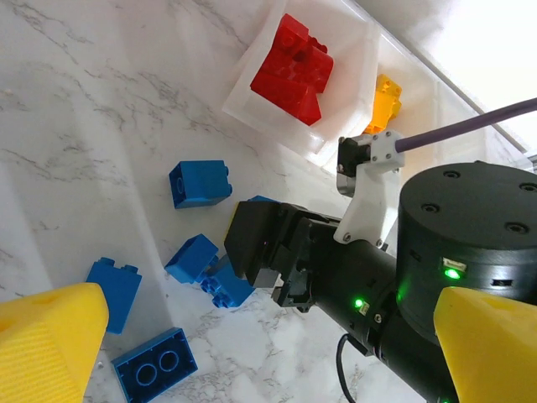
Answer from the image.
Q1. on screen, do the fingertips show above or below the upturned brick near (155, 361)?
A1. above

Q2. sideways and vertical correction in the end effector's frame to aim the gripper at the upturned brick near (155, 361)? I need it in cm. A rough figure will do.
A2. 8 to the left, 13 down

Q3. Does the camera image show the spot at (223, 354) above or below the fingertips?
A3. below

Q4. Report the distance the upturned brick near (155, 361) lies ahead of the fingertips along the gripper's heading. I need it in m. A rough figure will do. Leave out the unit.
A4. 0.07

